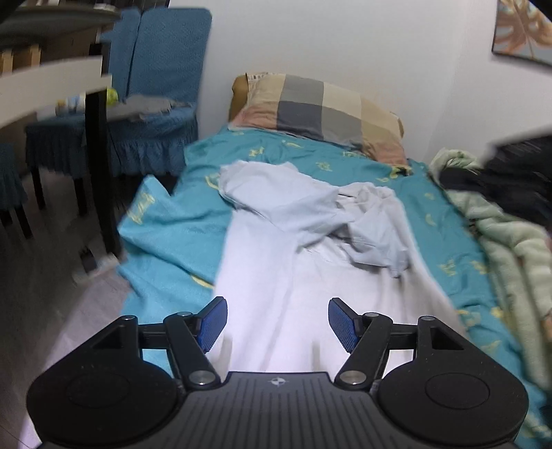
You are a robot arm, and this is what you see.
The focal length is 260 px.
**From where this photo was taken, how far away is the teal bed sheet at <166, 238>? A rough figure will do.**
Somewhere near 313 mm.

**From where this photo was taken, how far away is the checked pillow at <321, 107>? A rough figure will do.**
Somewhere near 912 mm.

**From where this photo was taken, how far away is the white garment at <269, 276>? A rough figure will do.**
Somewhere near 257 mm.

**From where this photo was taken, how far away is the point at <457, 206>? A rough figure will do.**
Somewhere near 699 mm.

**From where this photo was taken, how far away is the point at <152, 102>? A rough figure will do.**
Somewhere near 861 mm.

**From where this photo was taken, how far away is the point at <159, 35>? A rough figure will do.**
Somewhere near 826 mm.

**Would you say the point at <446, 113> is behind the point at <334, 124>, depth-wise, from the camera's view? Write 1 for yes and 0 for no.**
1

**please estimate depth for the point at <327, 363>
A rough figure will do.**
Looks like 202 mm.

